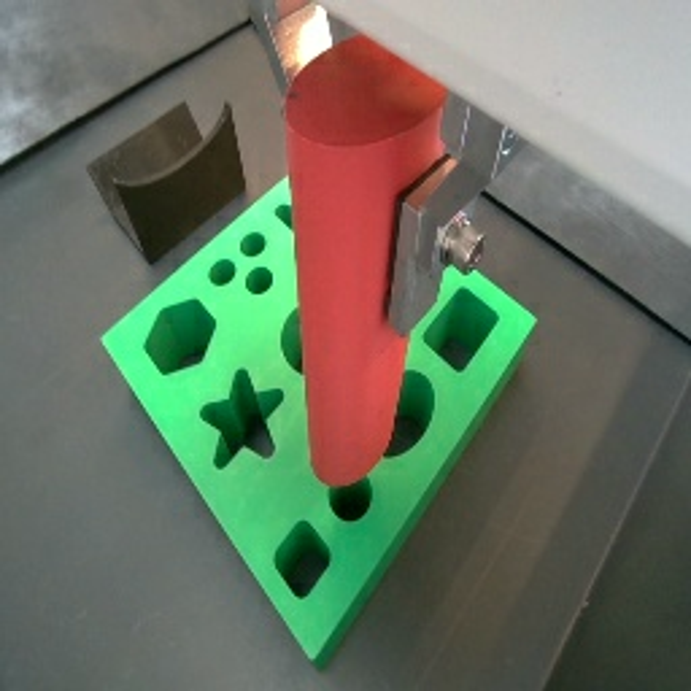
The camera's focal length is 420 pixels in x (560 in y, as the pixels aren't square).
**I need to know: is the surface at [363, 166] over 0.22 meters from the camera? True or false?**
false

